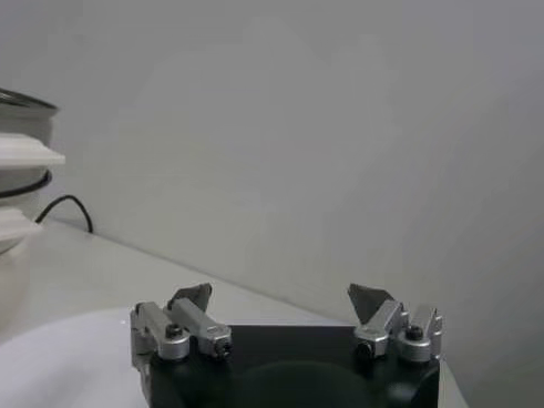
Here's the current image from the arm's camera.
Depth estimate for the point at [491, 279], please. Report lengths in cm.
Roughly 52.9 cm.
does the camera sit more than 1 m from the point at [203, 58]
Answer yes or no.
no
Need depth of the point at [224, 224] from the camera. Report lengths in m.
It's roughly 0.596 m from the lens.
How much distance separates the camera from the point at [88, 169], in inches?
Roughly 24.9 in.
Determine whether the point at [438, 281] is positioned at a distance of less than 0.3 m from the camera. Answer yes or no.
no
